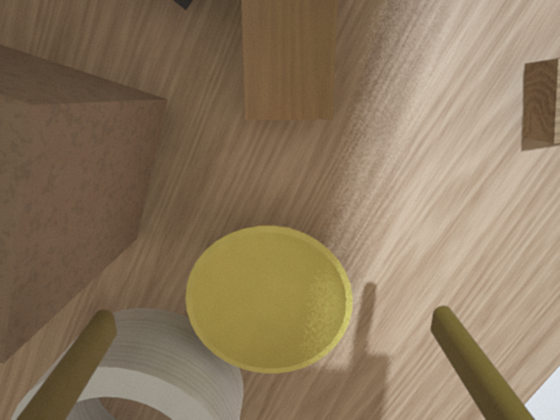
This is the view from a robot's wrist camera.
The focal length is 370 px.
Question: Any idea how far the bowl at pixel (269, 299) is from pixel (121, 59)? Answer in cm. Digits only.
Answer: 14.0

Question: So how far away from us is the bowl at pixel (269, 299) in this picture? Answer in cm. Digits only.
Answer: 20.3

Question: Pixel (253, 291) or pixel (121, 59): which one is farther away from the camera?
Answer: pixel (253, 291)

